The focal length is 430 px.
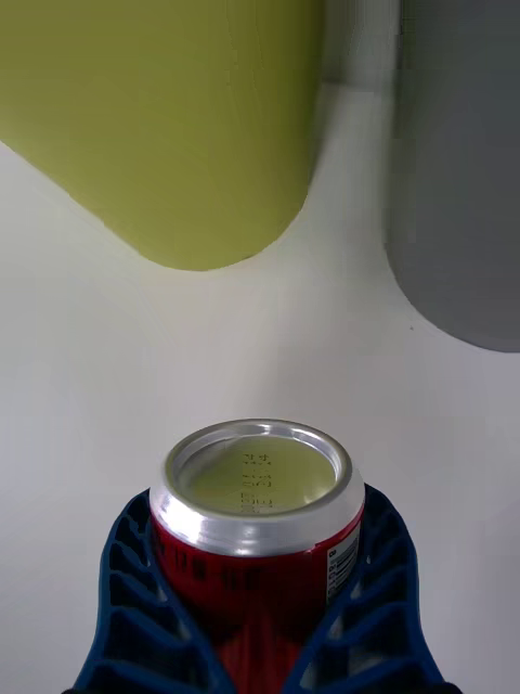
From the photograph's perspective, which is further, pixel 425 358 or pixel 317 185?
pixel 317 185

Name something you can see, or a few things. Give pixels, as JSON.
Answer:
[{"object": "can", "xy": [258, 511]}]

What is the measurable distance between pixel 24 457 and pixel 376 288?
26.3 centimetres

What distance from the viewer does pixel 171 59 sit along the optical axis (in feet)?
0.45

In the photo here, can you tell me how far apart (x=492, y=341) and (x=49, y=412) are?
0.957 ft

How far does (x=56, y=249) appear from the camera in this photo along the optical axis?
0.33m

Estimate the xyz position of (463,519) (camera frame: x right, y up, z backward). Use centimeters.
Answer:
(11.6, -9.7, -23.8)

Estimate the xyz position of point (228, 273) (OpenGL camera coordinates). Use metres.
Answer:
(-0.022, 0.052, -0.301)

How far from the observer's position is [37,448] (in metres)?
0.29

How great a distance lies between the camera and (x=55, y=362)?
0.30 meters

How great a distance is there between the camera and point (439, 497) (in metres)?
0.24

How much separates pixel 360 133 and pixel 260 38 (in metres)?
0.19

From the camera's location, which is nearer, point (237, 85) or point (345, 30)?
point (237, 85)

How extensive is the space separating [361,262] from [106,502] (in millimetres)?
230

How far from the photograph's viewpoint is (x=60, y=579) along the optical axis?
0.26 m

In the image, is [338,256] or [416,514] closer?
[416,514]

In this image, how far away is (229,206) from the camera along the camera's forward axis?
0.774ft

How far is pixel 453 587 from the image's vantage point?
230mm
